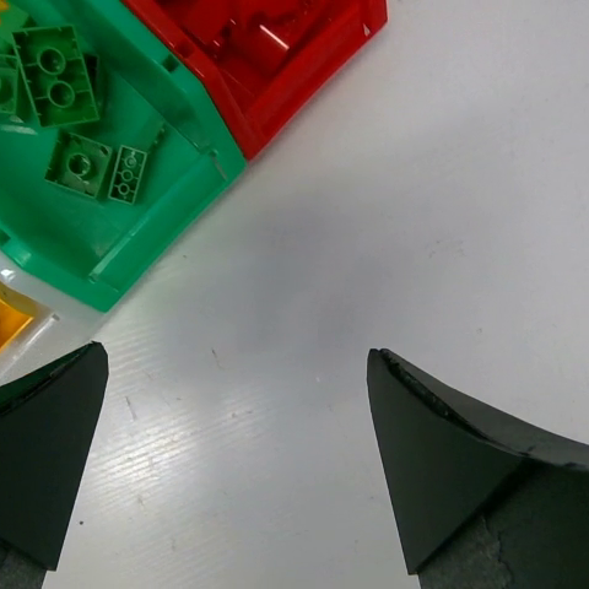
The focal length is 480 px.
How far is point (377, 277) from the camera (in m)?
0.326
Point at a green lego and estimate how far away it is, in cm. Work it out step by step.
Pixel: (53, 66)
Endpoints: (27, 84), (86, 67)
Span in pixels = √((86 − 27)² + (84 − 67)²) = 61 px
Real span ≈ 3.1 cm
Depth = focal length × real span ÷ span in pixels = 480 × 3.1 ÷ 61 = 24.4 cm
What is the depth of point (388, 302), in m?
0.329
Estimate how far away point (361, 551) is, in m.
0.345
